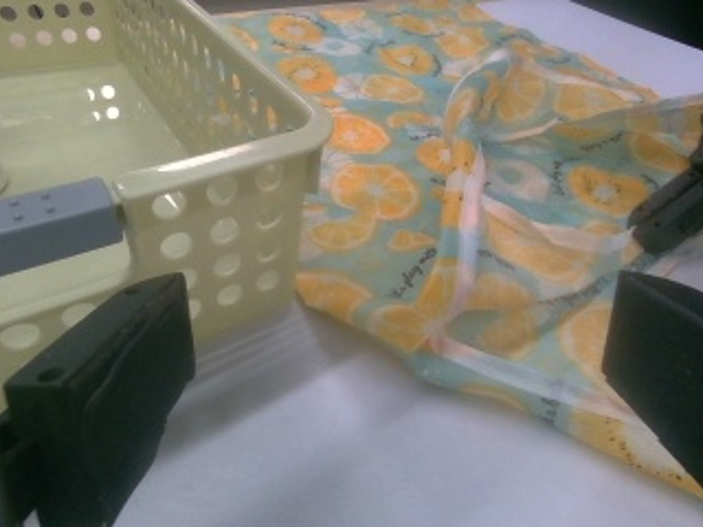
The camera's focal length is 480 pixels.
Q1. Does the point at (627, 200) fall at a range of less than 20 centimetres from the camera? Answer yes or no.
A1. No

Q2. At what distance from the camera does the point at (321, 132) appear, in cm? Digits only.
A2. 13.8

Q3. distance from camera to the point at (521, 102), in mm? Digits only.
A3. 337

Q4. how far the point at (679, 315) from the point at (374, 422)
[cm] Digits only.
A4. 11.7

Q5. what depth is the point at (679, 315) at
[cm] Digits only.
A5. 6.7

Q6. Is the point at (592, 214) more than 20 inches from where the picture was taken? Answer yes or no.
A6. No

